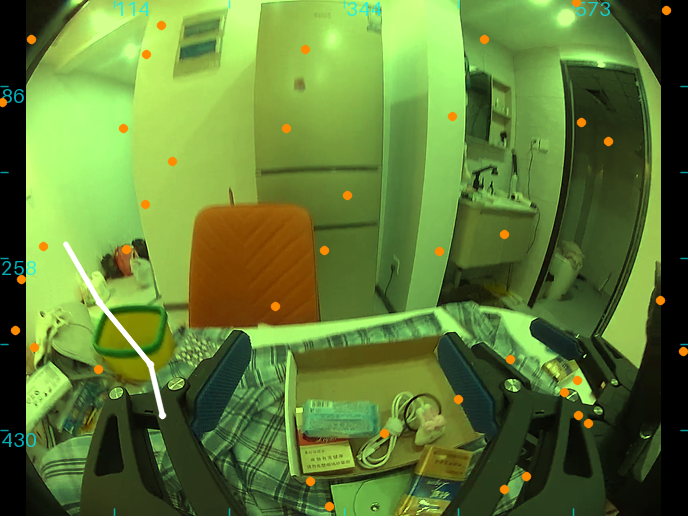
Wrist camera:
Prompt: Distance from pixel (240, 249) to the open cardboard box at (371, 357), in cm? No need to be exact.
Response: About 42 cm.

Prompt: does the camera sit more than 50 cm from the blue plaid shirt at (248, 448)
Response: No.

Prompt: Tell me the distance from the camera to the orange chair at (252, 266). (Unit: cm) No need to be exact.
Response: About 59 cm.

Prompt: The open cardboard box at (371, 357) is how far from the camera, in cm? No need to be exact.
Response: About 35 cm.

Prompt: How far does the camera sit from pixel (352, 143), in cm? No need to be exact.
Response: About 88 cm.

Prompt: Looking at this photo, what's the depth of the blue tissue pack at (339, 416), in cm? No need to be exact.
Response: About 22 cm.

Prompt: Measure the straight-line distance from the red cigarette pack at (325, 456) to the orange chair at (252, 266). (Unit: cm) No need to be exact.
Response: About 48 cm.

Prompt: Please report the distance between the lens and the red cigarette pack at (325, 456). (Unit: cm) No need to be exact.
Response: About 20 cm.

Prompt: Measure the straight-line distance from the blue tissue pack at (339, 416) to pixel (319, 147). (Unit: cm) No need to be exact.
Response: About 89 cm.

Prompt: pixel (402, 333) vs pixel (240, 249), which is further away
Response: Pixel (240, 249).

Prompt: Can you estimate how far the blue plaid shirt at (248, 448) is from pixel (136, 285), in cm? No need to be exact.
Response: About 243 cm.

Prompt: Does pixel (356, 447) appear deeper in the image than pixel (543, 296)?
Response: No.

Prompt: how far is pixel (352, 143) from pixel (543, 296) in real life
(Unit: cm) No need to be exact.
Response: About 220 cm.

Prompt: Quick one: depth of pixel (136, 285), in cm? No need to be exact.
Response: About 174 cm.

